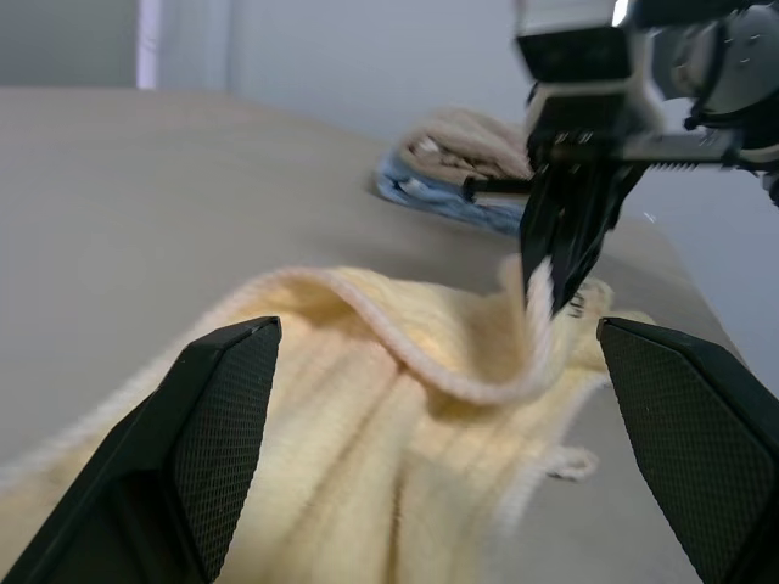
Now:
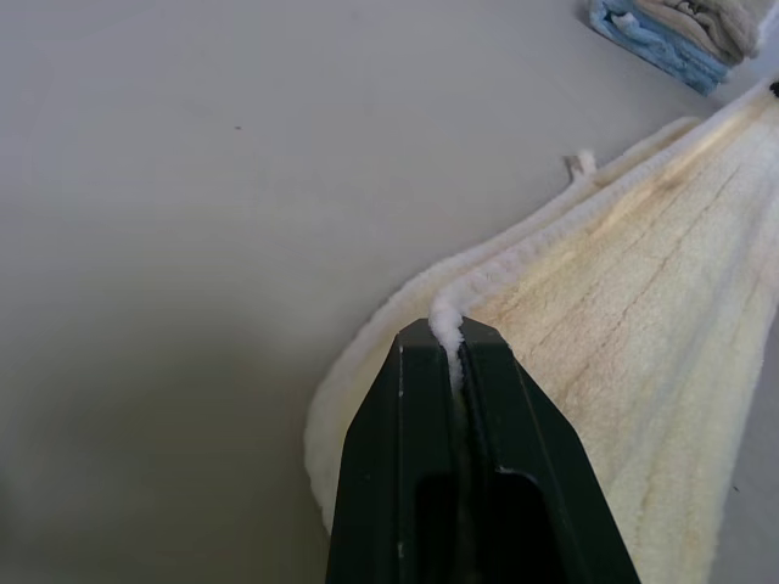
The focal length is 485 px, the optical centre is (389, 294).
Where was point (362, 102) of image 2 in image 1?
out of view
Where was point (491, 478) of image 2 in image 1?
on the gripper
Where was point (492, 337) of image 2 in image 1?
on the gripper
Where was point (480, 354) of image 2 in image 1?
on the gripper
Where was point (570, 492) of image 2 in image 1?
on the gripper
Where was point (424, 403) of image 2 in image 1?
on the gripper
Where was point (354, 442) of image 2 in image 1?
on the gripper
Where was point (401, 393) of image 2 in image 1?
on the gripper
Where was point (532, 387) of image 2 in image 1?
on the gripper
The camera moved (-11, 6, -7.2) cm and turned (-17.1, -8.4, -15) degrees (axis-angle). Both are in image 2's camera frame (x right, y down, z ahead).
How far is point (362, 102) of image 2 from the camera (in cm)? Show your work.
Match in image 1: out of view, so can't triangulate
Depth: about 24.3 cm
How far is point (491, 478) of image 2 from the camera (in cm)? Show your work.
Match in image 1: it moves with the camera, so can't triangulate
Depth: about 6.0 cm
